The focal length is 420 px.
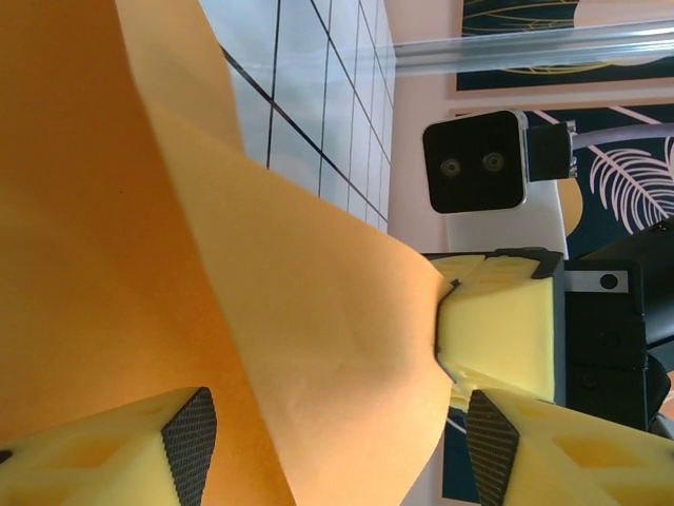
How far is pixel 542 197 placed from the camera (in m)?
0.179

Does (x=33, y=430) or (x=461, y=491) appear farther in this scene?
(x=461, y=491)

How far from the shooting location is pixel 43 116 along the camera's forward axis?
104 mm

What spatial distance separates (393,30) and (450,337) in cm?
70.5

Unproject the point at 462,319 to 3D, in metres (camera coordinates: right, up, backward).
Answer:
(0.033, -0.017, -0.109)

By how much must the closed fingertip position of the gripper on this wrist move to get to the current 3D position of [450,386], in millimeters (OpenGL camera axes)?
(32, -3, -25)

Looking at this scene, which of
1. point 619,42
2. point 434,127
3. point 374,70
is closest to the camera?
point 434,127

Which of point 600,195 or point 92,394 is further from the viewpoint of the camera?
point 600,195

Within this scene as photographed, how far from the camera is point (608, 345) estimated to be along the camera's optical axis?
15.6cm

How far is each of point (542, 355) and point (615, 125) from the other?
29.03 inches

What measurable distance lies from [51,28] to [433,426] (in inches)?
5.72

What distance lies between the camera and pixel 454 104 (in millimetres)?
742

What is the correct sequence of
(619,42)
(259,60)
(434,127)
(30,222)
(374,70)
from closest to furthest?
(30,222), (434,127), (259,60), (374,70), (619,42)

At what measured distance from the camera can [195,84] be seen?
0.553 feet

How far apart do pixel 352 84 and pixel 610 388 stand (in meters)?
0.372

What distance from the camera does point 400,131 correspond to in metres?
0.751

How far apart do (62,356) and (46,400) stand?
0.037 feet

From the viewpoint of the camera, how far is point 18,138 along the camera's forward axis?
0.099m

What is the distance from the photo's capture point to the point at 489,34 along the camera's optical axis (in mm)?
697

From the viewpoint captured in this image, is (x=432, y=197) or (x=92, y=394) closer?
(x=92, y=394)

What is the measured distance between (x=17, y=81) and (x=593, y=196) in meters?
0.772

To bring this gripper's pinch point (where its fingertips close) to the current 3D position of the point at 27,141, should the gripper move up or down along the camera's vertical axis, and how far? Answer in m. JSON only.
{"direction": "up", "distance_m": 0.062}

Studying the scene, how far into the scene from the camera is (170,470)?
0.074 metres

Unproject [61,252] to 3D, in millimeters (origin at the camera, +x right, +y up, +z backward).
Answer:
(-74, 1, -112)

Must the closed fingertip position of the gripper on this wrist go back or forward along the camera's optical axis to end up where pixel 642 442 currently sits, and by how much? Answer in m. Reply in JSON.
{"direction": "back", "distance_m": 0.028}

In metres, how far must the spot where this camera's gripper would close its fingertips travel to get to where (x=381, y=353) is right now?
0.016

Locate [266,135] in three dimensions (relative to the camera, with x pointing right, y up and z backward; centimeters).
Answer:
(-3.9, 6.9, -23.9)
